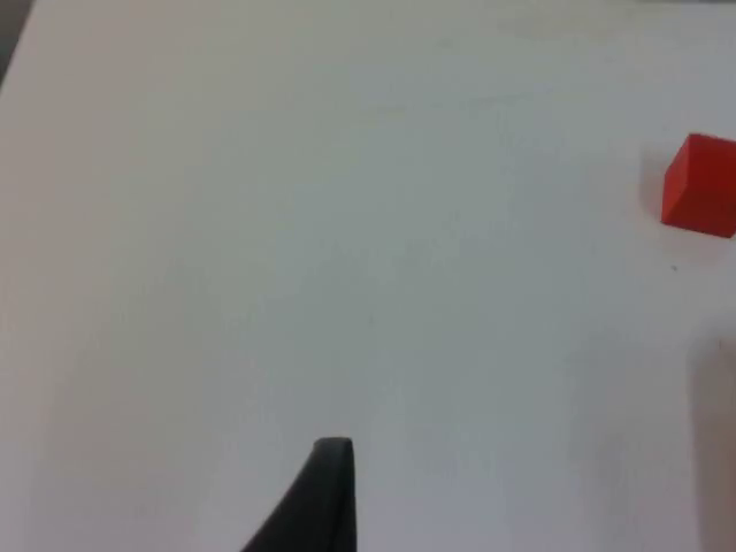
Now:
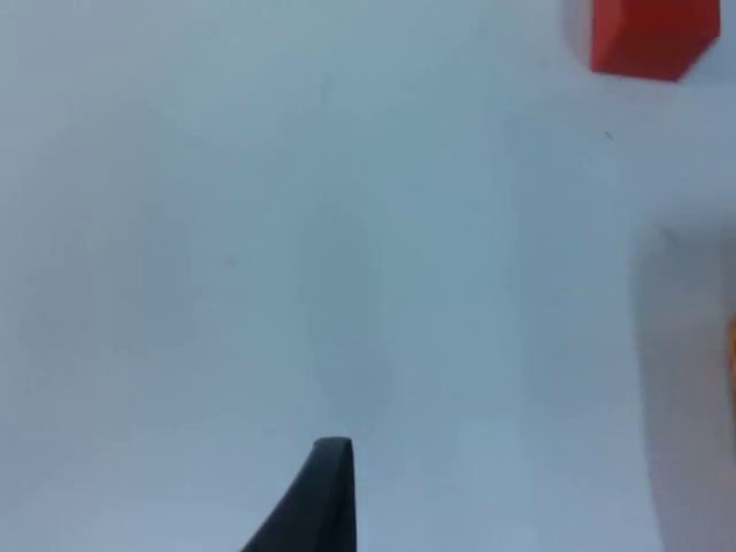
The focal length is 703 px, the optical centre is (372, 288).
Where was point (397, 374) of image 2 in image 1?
[491, 425]
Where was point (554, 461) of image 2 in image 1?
[619, 517]
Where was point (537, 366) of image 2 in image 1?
[608, 437]
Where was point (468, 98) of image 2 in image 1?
[564, 230]
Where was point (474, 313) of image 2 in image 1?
[558, 387]
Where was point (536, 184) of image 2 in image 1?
[614, 298]
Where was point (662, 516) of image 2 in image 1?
out of view
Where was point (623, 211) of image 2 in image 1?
[685, 327]
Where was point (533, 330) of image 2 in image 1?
[606, 408]
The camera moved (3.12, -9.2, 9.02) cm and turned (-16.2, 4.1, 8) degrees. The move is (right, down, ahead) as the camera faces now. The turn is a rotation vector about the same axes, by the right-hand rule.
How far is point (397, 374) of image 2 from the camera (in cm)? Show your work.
Same point in image 1: (491, 425)
Lens distortion: small
Corrected for the turn = (491, 425) rotated by (16.2, -4.1, -8) degrees = (442, 211)
Shift in y = 211 - 374 = -163 px
Pixels from centre = 211 - 288 = -77 px
Depth = (focal length · move down - pixels from centre · move ahead) / shift = (703 · (-9.2) - (-77) · 9.02) / (-163) = (-6467.6 - (-694.54)) / (-163) = -5773.06 / (-163) = 35.4 cm
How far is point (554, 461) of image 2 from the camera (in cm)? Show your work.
Same point in image 1: (619, 517)
Lens distortion: small
Corrected for the turn = (619, 517) rotated by (16.2, -4.1, -8) degrees = (569, 278)
Shift in y = 278 - 461 = -183 px
Pixels from centre = 278 - 288 = -10 px
Depth = (focal length · move down - pixels from centre · move ahead) / shift = (703 · (-9.2) - (-10) · 9.02) / (-183) = (-6467.6 - (-90.2)) / (-183) = -6377.4 / (-183) = 34.8 cm
